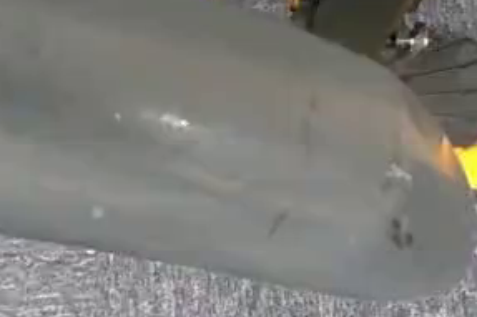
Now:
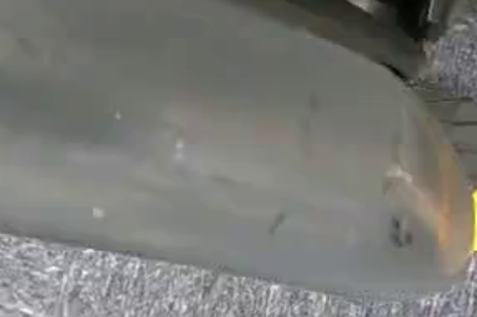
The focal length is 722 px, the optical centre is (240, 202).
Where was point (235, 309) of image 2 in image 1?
[287, 316]
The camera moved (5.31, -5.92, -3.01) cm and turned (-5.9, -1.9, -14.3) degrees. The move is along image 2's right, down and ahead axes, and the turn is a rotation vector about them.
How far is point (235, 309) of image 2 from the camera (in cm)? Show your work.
In image 1: (287, 316)
Lens distortion: small
Corrected for the turn = (287, 316) rotated by (5.9, 1.9, 14.3) degrees = (290, 253)
Shift in y = 253 − 309 = -56 px
Pixels from centre = 253 − 202 = 51 px
Depth = (focal length × move down − pixels from centre × move ahead) ÷ shift = (722 × (-5.92) − 51 × (-3.01)) ÷ (-56) = (-4274.24 − (-153.51)) ÷ (-56) = -4120.73 ÷ (-56) = 73.6 cm
